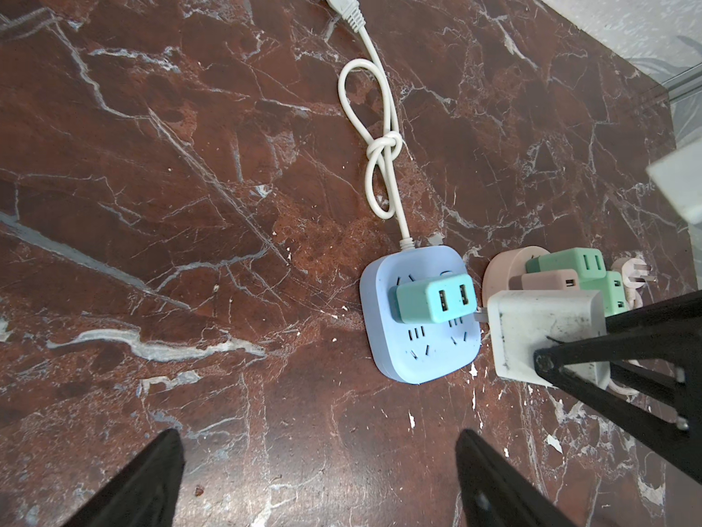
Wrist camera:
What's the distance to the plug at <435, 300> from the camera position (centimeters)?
The depth is 19.7 centimeters.
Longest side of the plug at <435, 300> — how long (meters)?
It comes to about 0.051 meters.
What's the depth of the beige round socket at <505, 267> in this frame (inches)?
It's about 12.0 inches away.
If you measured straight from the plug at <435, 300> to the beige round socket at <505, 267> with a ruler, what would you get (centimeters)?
Roughly 15.4 centimeters.
